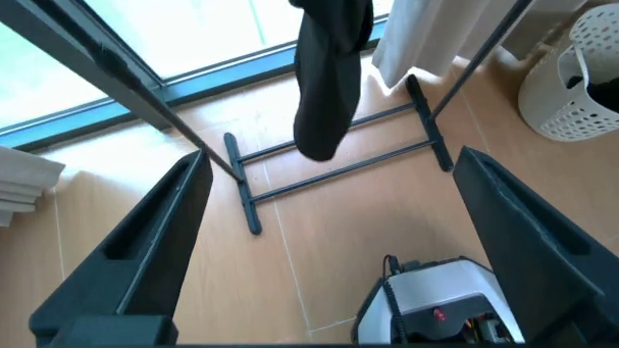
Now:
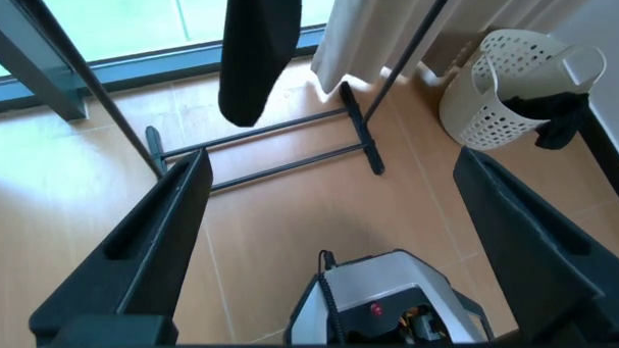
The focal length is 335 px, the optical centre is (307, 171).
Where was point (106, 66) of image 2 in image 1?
[188, 79]
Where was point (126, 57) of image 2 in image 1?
[205, 69]
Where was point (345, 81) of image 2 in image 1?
[411, 74]
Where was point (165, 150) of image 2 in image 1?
[242, 154]
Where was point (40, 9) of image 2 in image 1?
[145, 88]
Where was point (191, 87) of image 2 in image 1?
[262, 90]
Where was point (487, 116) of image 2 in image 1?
[575, 112]
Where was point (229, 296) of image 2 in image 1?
[303, 287]
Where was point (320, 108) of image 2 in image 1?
[385, 104]
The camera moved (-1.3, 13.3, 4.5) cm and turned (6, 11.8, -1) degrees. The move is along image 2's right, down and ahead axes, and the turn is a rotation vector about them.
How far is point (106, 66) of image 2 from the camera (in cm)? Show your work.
In image 1: (188, 79)
Lens distortion: small
With the camera's turn undone = (188, 79) rotated by (-6, -11.8, 1) degrees = (109, 106)
Parallax in y = 106 - 66 = 40 px
Pixels from centre = 106 - 171 = -65 px
Depth = (focal length * move down - pixels from centre * move ahead) / parallax = (335 * 13.3 - (-65) * 4.5) / 40 = (4455.5 - (-292.5)) / 40 = 4748 / 40 = 118.7 cm
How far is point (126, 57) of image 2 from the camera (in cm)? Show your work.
In image 1: (205, 69)
Lens distortion: small
With the camera's turn undone = (205, 69) rotated by (-6, -11.8, 1) degrees = (129, 97)
Parallax in y = 97 - 57 = 40 px
Pixels from centre = 97 - 171 = -74 px
Depth = (focal length * move down - pixels from centre * move ahead) / parallax = (335 * 13.3 - (-74) * 4.5) / 40 = (4455.5 - (-333)) / 40 = 4788.5 / 40 = 119.7 cm
